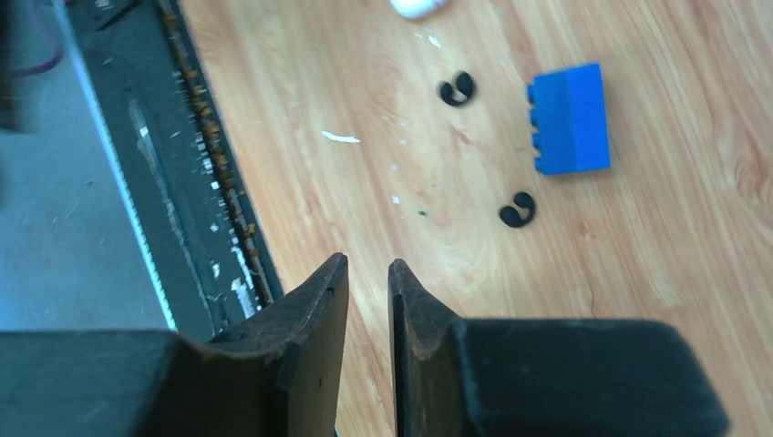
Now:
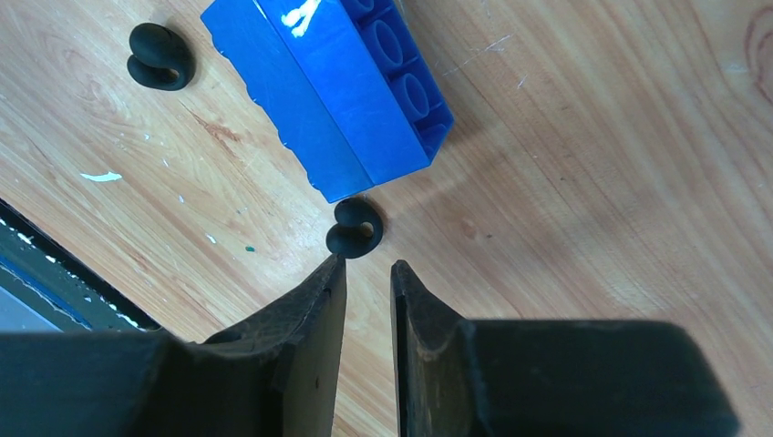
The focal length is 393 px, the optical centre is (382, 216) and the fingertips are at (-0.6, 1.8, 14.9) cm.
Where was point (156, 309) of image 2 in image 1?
[285, 248]
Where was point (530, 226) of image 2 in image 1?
[620, 235]
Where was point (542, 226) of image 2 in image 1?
[626, 236]
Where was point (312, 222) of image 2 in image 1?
[483, 205]
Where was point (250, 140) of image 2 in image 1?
[476, 145]
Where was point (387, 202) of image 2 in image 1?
[542, 202]
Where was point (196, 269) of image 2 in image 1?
[360, 220]
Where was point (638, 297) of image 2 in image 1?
[666, 292]
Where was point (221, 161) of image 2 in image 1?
[447, 152]
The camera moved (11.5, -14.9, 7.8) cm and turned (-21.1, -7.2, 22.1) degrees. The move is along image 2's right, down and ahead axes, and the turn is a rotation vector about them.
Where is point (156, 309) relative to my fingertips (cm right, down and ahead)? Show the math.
In image 1: (285, 248)
Lens distortion: small
Corrected for the turn = (285, 248) rotated by (21.1, 7.2, -22.1) degrees = (325, 130)
Parallax in y = 130 - 309 = -179 px
Pixels from centre = 130 - 216 = -86 px
Depth = (focal length * move down - pixels from centre * move ahead) / parallax = (393 * (-14.9) - (-86) * 7.8) / (-179) = (-5855.7 - (-670.8)) / (-179) = -5184.9 / (-179) = 29.0 cm
Right of the camera ≈ -16.9 cm
Down from the camera ≈ 6.9 cm
Offset = (right, down, depth) - fingertips = (-16.9, 6.9, 29.0) - (-0.6, 1.8, 14.9) = (-16.3, 5.1, 14.1) cm
Between the fingers? no
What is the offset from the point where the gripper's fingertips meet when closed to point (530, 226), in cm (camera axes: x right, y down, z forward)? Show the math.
In image 1: (620, 235)
Lens distortion: small
Corrected for the turn = (620, 235) rotated by (21.1, 7.2, -22.1) degrees = (679, -41)
Parallax in y = -41 - 226 = -267 px
Pixels from centre = -41 - 216 = -257 px
Depth = (focal length * move down - pixels from centre * move ahead) / parallax = (393 * (-14.9) - (-257) * 7.8) / (-267) = (-5855.7 - (-2004.6)) / (-267) = -3851.1 / (-267) = 14.4 cm
Right of the camera = (x - centre x) * depth / focal length = (530 - 382) * 14.4 / 393 = 5.4 cm
Down from the camera = (y - centre y) * depth / focal length = (226 - 216) * 14.4 / 393 = 0.4 cm
Offset = (right, down, depth) - fingertips = (5.4, 0.4, 14.4) - (-0.6, 1.8, 14.9) = (6.0, -1.4, -0.5) cm
Between the fingers? no
